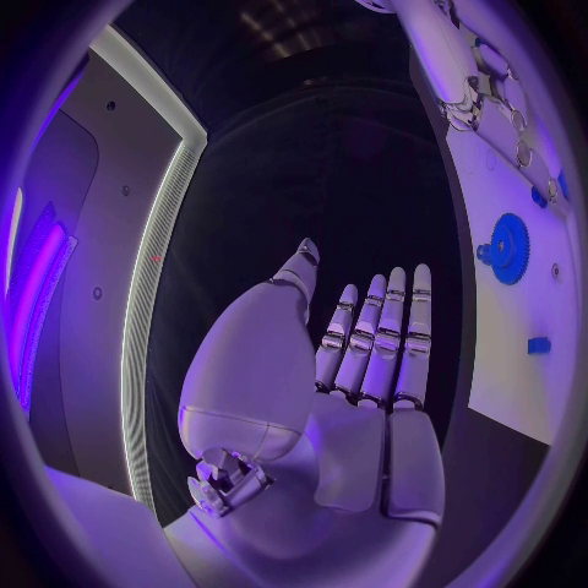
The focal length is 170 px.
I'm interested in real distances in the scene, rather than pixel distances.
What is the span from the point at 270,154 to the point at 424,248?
2.592 ft

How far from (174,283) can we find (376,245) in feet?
3.649

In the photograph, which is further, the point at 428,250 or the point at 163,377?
the point at 163,377

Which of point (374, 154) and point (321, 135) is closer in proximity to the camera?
point (374, 154)

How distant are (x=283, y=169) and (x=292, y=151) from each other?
0.100 metres

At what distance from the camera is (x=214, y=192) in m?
0.936

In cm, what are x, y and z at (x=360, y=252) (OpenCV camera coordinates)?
(18.8, -9.7, 46.1)

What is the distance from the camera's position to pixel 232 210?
78.6 centimetres

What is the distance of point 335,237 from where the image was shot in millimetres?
507

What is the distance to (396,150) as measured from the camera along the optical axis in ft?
1.541

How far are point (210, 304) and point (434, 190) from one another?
0.936 meters

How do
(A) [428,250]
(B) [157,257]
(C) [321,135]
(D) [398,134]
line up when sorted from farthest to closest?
(B) [157,257] > (C) [321,135] > (D) [398,134] > (A) [428,250]

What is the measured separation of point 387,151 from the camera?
484 mm

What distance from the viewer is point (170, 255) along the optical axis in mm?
1042

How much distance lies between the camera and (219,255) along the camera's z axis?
2.423 feet

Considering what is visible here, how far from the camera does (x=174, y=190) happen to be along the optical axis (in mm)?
1154

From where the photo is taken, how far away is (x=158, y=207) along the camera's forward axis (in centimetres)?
103.7

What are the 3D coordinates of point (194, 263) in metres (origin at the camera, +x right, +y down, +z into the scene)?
(-0.576, -0.138, 0.838)

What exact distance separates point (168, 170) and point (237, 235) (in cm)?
118.5

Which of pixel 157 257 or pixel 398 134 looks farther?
pixel 157 257

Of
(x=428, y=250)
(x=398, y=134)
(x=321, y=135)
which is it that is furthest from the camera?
(x=321, y=135)

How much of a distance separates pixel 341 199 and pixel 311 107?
2.051ft

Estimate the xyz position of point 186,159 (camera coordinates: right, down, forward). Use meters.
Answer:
(-1.082, -1.068, 1.243)
